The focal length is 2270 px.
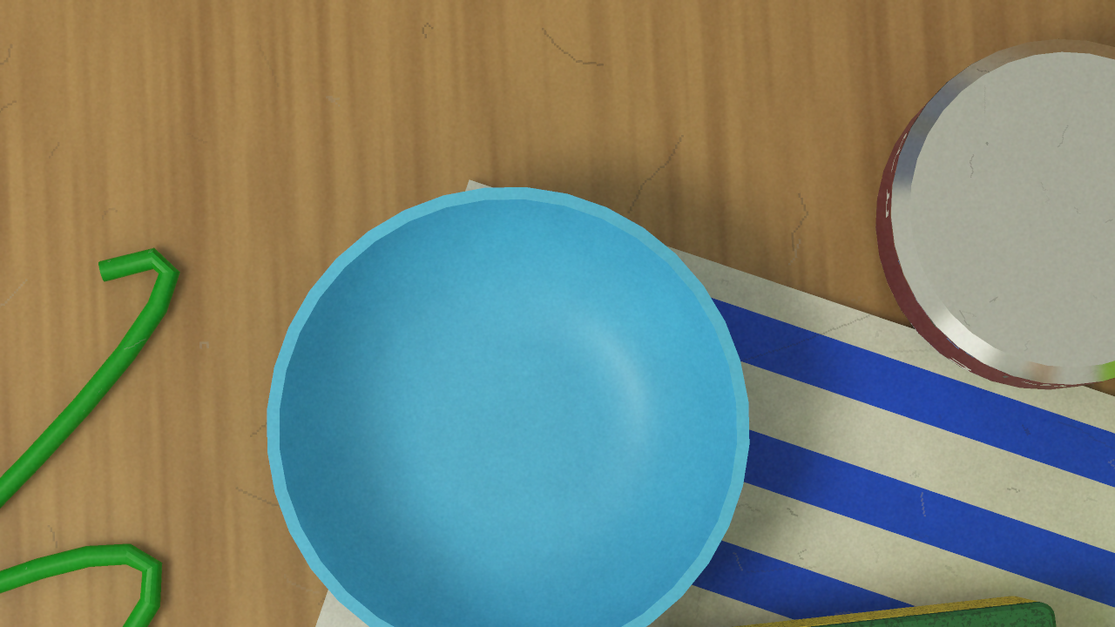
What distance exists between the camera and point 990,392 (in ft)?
1.908

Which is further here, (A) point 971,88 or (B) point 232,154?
(B) point 232,154

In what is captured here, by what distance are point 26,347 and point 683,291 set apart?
17.1 centimetres

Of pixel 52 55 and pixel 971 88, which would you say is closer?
pixel 971 88

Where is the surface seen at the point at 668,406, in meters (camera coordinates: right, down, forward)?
(0.028, 0.023, 0.572)

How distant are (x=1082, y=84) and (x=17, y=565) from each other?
292mm

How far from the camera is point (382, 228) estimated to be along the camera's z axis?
54.9cm

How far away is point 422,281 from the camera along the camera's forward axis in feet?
1.874

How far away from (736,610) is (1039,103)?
148 mm

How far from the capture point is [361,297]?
1.850 ft

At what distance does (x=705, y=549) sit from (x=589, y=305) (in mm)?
72

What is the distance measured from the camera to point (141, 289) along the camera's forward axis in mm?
586

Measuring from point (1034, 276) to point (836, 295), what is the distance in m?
0.057

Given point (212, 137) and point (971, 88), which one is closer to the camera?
point (971, 88)

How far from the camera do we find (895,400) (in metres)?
0.581

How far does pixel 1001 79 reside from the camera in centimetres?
55.2

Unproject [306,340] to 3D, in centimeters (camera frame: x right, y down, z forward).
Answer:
(-6.1, 0.6, 55.4)

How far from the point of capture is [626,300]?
571mm

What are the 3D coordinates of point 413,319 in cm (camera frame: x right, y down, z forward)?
(-3.7, 0.1, 57.5)

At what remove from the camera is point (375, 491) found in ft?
1.876

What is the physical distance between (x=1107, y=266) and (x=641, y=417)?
121mm
